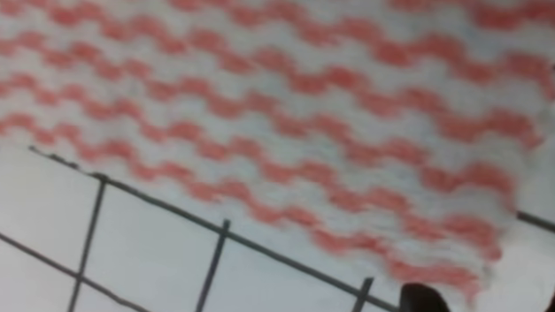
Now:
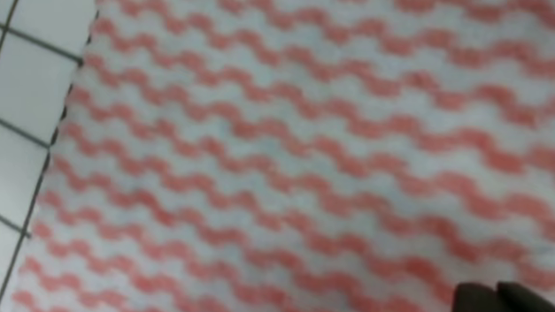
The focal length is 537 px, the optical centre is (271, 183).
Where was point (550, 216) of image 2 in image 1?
out of view
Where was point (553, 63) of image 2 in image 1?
out of view
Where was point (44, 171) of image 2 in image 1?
out of view
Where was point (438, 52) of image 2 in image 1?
out of view
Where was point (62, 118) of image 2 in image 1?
out of view
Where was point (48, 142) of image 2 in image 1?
out of view
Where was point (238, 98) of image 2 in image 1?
out of view
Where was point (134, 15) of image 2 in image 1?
out of view
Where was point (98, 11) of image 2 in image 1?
out of view
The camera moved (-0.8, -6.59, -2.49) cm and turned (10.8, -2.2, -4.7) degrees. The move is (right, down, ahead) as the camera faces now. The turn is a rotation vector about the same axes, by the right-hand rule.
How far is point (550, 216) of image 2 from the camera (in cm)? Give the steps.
Match in image 1: out of view, so can't triangulate
Estimated depth ≈ 16.0 cm
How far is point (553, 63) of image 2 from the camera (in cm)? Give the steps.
Match in image 1: out of view, so can't triangulate
Estimated depth ≈ 16.2 cm
